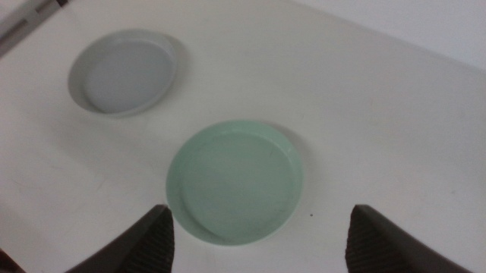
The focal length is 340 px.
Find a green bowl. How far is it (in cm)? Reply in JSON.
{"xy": [236, 182], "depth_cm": 46.8}
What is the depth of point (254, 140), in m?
0.499
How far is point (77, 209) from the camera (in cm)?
48.0
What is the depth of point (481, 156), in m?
0.452
